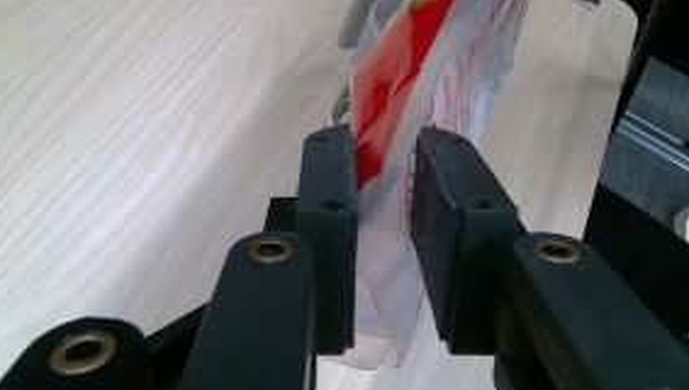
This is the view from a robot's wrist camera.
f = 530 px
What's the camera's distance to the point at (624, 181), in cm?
I'd say 123.7 centimetres.

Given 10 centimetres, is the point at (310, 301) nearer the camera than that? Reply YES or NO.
YES

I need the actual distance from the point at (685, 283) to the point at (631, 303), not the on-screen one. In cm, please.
Close to 47.3 centimetres.

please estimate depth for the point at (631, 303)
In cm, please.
It's about 6.5 centimetres away.

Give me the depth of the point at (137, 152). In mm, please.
It's about 325 millimetres away.

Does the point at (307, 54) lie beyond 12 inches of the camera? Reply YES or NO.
YES

